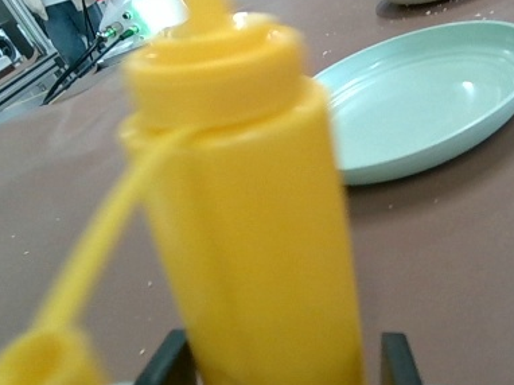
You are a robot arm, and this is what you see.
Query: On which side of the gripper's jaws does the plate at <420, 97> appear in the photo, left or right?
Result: right
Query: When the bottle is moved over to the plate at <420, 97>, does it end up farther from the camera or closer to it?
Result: farther
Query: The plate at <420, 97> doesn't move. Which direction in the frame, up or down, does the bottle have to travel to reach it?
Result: up
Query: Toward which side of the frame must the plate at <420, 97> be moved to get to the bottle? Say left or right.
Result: left
